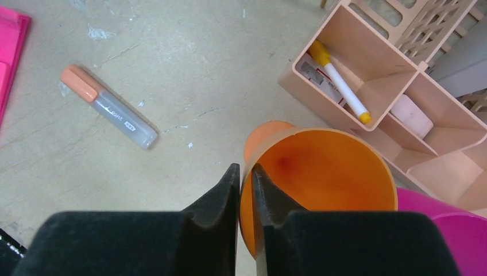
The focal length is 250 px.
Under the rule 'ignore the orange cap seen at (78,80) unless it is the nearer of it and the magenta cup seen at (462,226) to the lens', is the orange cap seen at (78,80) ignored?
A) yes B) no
A) yes
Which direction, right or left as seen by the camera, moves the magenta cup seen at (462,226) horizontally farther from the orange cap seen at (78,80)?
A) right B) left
A) right
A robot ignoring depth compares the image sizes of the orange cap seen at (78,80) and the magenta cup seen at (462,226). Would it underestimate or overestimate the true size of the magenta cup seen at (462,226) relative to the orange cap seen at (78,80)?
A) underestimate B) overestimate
B) overestimate
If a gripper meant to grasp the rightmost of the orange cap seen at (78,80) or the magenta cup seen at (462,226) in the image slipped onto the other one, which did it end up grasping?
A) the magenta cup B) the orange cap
B) the orange cap
